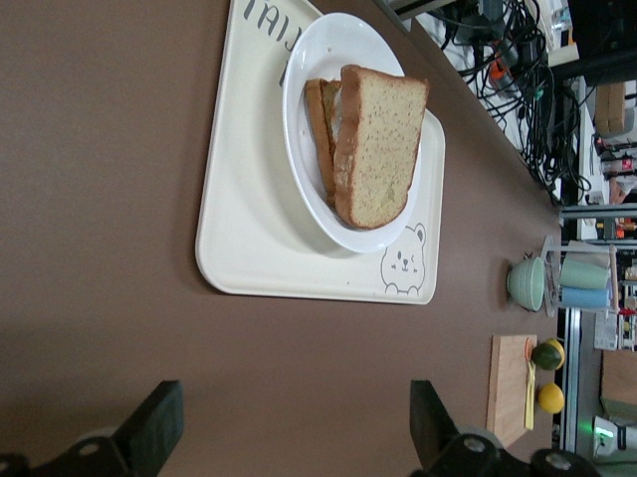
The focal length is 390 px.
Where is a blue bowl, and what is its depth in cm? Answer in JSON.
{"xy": [528, 275], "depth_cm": 83.0}
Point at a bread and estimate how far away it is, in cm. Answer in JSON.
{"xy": [383, 104], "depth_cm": 34.6}
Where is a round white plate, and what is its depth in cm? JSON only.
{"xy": [339, 40], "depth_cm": 36.4}
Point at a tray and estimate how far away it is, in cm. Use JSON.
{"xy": [262, 245], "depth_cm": 31.7}
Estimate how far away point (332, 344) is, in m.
0.39
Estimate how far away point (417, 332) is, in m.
0.53
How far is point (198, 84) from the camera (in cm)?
27.5
